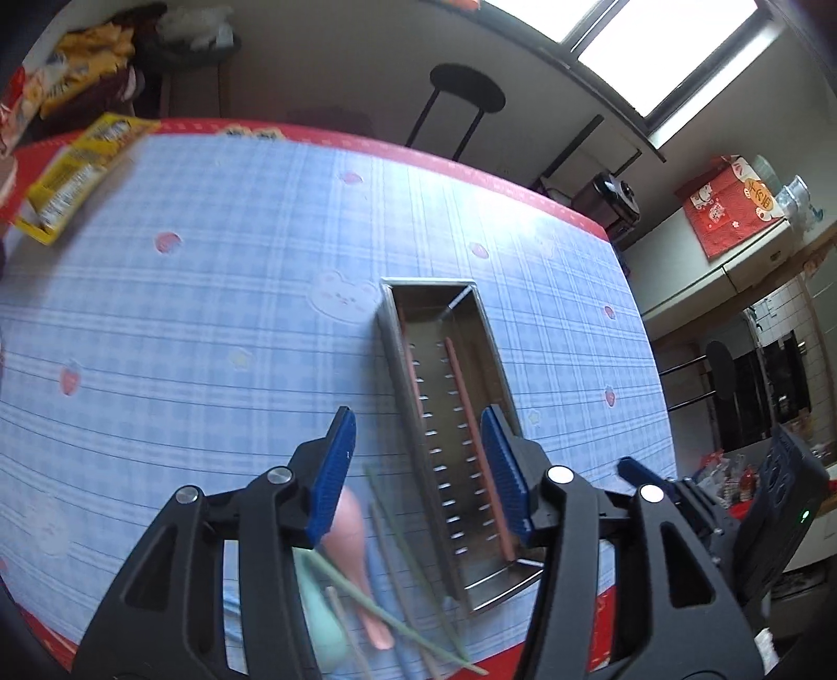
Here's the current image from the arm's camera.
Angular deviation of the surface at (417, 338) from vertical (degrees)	89 deg
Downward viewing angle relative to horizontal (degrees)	57 deg
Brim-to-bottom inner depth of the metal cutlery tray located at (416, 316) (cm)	4 centimetres
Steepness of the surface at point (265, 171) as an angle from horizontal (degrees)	0 deg
